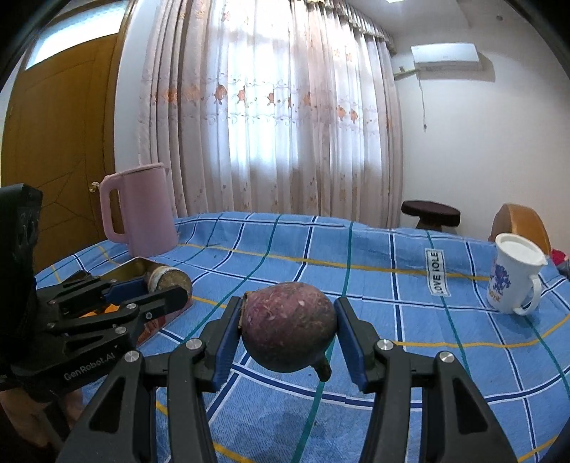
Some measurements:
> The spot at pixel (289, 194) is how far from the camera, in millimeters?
approximately 1418 millimeters
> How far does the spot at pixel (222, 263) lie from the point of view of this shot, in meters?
approximately 0.407 meters
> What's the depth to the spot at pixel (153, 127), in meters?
approximately 0.793 meters
